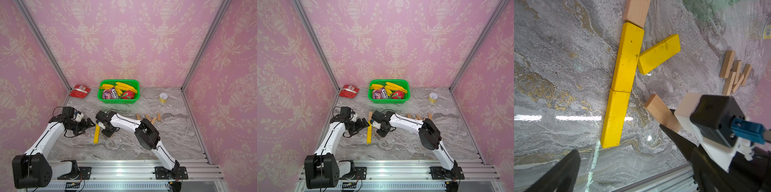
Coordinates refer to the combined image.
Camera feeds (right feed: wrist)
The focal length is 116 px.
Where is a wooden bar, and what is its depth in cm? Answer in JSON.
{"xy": [638, 5], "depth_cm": 15.6}
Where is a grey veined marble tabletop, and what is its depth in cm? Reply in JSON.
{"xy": [525, 80], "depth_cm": 12.8}
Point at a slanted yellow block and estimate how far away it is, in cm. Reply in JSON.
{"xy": [660, 52], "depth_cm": 19.8}
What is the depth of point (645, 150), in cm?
26.6
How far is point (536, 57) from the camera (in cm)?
12.8
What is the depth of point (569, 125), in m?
0.166
